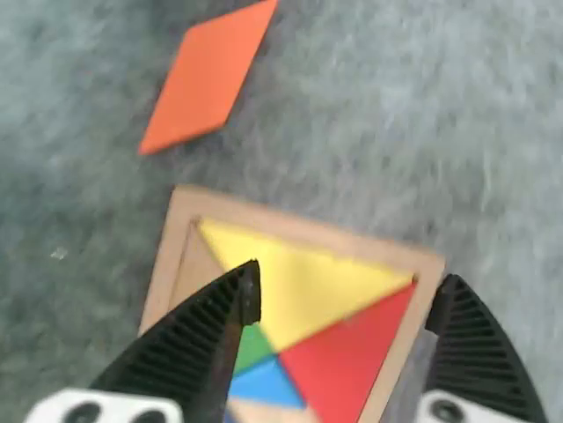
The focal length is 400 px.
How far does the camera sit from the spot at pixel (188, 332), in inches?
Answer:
Close to 3.7 inches.
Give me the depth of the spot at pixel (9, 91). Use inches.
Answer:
It's roughly 5.9 inches from the lens.
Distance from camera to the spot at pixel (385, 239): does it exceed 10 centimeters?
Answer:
Yes
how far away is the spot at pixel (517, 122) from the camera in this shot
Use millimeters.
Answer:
I'd estimate 178 millimeters.
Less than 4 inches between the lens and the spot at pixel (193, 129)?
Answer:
No
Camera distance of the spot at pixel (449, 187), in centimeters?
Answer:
I'd estimate 18.1 centimeters.
